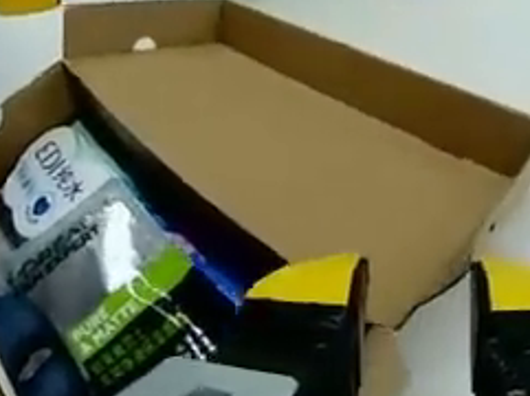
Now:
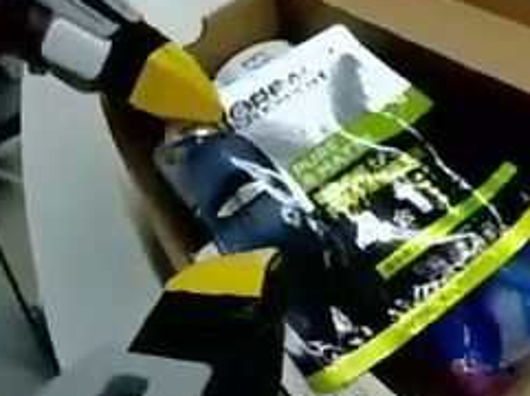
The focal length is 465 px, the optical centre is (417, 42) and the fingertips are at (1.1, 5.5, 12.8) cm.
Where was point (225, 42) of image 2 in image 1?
[21, 132]
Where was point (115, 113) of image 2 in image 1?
out of view
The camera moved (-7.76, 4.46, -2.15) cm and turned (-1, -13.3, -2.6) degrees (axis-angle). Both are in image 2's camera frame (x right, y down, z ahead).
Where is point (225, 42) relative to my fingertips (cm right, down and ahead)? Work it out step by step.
Match in image 1: (21, 132)
Lens distortion: too large to triangulate
Depth by eye ~ 31.4 cm
Right of the camera ~ -13.8 cm
Down from the camera ~ 0.0 cm
From the fingertips = (right, down, depth) - fingertips = (-13.8, 0.0, 31.4) - (1.1, 5.5, 12.8) = (-14.9, -5.5, 18.6) cm
Would closing now pinch that exact spot? no
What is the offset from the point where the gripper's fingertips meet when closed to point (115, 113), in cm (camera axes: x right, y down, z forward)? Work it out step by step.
Match in image 1: out of view, so can't triangulate
Depth by eye ~ 24.5 cm
Right of the camera ~ -18.9 cm
Down from the camera ~ 4.4 cm
From the fingertips = (right, down, depth) - fingertips = (-18.9, 4.4, 24.5) - (1.1, 5.5, 12.8) = (-20.0, -1.1, 11.7) cm
Would closing now pinch that exact spot? no
